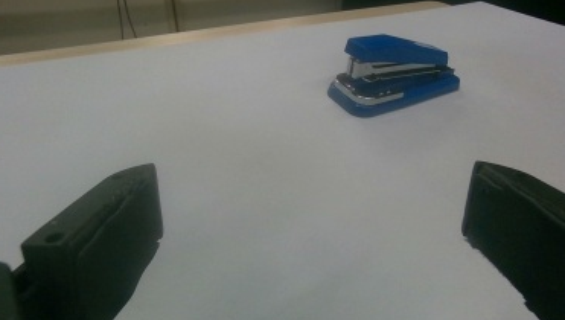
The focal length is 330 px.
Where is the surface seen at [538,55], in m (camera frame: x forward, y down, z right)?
(0.414, -0.131, 0.322)

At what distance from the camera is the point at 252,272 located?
174 millimetres

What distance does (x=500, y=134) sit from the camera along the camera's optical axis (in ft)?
0.914

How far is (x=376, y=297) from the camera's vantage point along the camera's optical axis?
0.543 feet

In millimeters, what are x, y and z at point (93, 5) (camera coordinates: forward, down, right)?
(1187, -567, -692)

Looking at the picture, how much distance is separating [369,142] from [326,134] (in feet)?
0.112

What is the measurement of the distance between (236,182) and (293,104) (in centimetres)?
11.0

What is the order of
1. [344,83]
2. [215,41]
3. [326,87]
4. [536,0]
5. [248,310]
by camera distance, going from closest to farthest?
[248,310] < [344,83] < [326,87] < [215,41] < [536,0]

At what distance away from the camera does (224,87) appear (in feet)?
1.049

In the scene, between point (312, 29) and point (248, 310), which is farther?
point (312, 29)

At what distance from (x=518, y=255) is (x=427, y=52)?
0.889 feet

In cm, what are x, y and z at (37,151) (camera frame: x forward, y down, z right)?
(23.8, -0.6, -17.9)

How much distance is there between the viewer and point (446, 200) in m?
0.218

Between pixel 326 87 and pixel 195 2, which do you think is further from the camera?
pixel 195 2

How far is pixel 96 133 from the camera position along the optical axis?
0.257 m

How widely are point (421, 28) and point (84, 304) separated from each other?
0.521 metres

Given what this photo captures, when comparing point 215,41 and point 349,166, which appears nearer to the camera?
point 349,166

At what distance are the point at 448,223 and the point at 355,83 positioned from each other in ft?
0.477

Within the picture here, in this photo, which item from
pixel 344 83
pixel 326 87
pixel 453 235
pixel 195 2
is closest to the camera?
pixel 453 235

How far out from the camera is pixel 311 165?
0.239m

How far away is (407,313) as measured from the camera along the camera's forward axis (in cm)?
16.0

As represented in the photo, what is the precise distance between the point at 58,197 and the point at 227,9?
1.466 meters

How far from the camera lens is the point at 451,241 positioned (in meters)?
0.193
